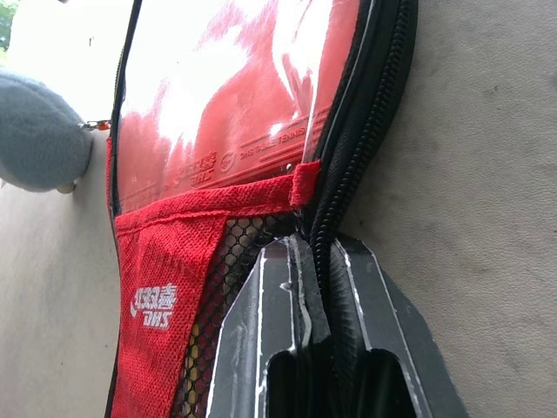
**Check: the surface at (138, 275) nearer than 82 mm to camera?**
No

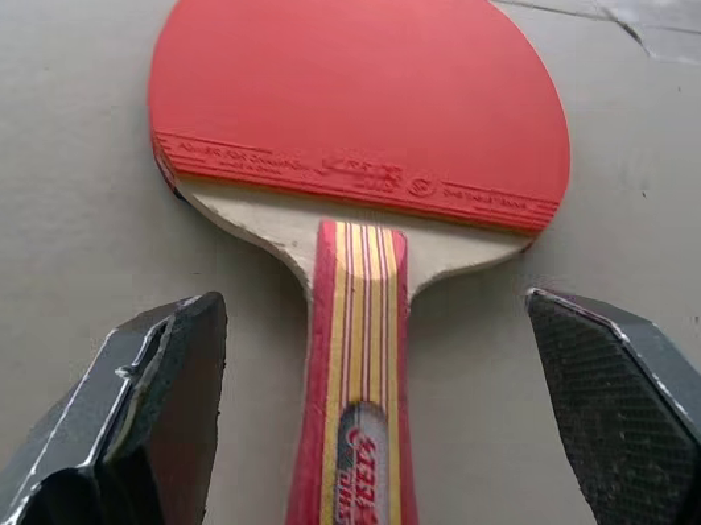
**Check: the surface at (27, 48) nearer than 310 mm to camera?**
Yes

